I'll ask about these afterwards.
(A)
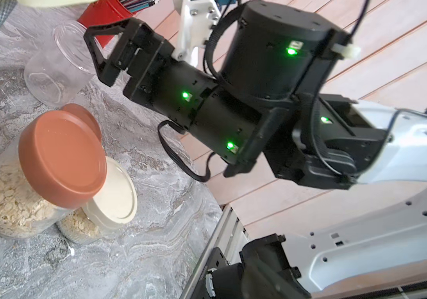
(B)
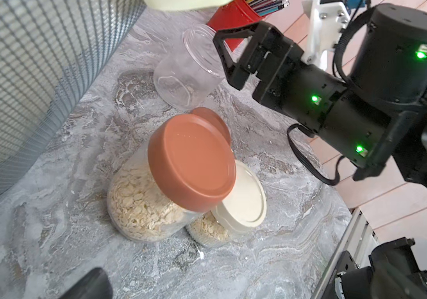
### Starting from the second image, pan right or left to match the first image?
right

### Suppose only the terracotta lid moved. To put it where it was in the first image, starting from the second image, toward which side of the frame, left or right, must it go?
left

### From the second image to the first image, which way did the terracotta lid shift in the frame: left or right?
left

